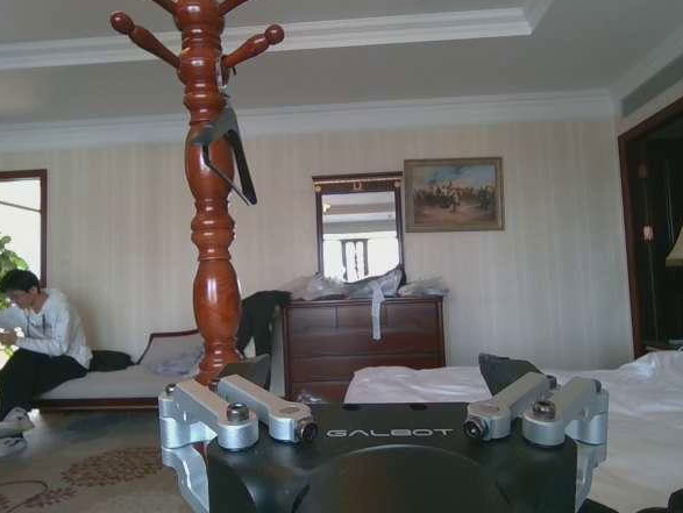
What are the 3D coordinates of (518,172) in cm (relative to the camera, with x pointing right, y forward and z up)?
(147.2, 378.1, 69.8)

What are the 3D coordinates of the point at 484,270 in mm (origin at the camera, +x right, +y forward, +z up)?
(1178, 3749, -115)

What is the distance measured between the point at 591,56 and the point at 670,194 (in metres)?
1.273

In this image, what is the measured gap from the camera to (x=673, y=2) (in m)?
2.595

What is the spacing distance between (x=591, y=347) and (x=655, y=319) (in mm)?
510

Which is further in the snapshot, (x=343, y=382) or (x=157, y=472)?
(x=343, y=382)

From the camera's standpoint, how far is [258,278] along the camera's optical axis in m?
3.878

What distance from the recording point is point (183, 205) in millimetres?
3974

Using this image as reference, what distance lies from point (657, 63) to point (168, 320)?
4.203m

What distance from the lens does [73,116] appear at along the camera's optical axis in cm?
395.1

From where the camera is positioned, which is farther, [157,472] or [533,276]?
[533,276]

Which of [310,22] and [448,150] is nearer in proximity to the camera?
[310,22]

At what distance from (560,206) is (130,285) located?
367.9 cm

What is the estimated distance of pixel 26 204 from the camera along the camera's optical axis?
13.697ft

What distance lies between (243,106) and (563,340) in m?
3.256

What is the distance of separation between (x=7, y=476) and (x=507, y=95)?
4.311 meters

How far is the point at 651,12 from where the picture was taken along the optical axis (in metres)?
2.680

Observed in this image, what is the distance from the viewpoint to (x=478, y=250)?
3764 millimetres

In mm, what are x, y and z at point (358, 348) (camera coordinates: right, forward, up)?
(127, 3299, -662)

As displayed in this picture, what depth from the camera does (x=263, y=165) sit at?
3.946 metres

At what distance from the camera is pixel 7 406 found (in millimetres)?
3071
